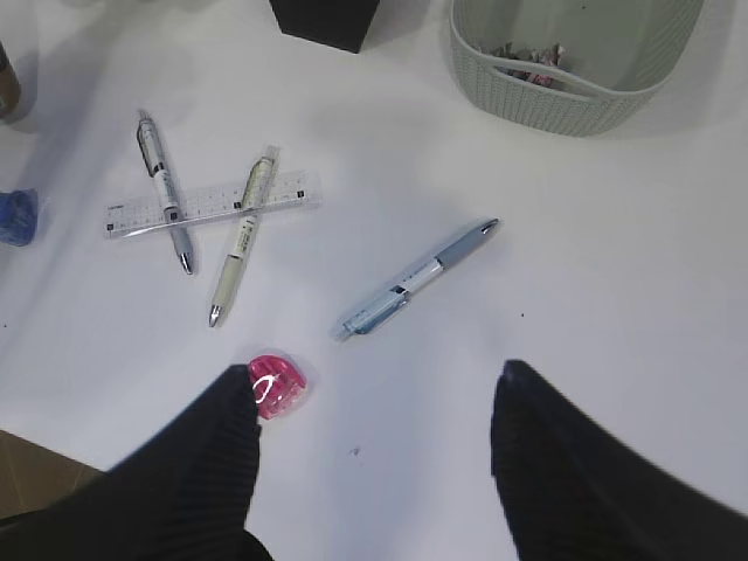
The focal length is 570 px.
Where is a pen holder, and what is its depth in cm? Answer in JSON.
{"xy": [336, 23], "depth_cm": 45.4}
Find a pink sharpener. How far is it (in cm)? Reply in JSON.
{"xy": [278, 385], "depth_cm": 39.9}
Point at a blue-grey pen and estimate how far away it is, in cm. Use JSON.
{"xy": [393, 300], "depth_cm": 41.5}
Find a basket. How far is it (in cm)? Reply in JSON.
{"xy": [624, 46], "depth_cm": 45.6}
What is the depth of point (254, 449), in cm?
11.6
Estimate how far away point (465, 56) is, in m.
0.383
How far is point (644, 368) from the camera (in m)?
0.396
